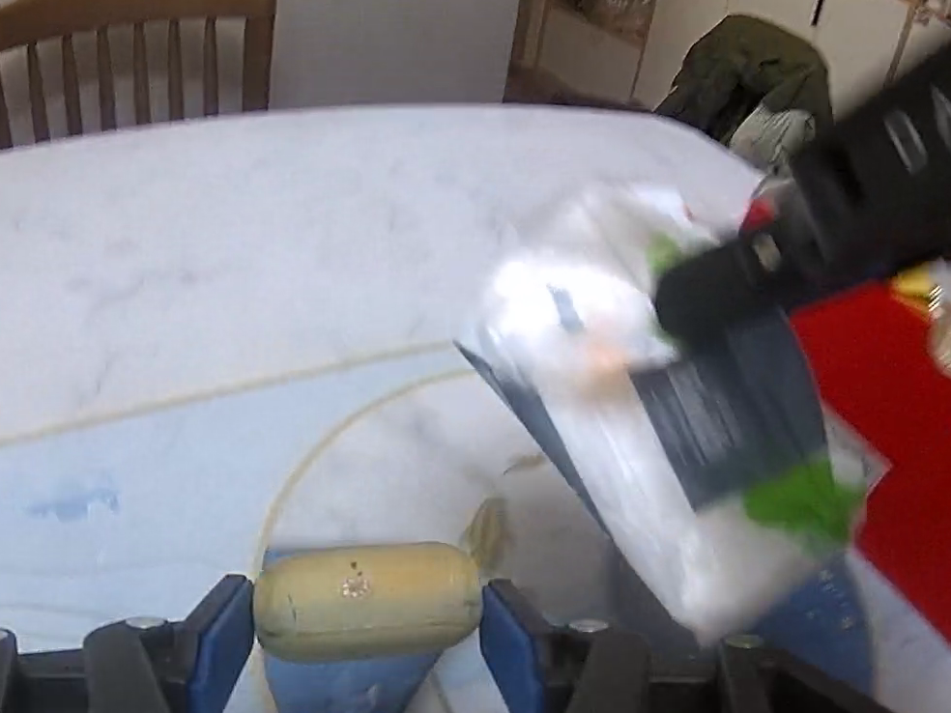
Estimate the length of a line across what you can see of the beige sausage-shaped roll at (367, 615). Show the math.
True span ≈ 2.4 cm
Endpoints: (362, 546), (371, 656)
Span in pixels = √((371 - 362)² + (656 - 546)²) = 110 px
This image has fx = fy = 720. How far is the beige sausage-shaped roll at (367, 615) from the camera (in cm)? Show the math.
Depth = focal length · true span / span in pixels = 720 · 2.4 / 110 = 15.7 cm
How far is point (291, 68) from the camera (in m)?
1.153
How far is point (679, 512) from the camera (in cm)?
15.6
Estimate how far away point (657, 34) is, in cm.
222.7
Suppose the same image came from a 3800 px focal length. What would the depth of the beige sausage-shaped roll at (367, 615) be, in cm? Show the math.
Depth = focal length · true span / span in pixels = 3800 · 2.4 / 110 = 82.9 cm
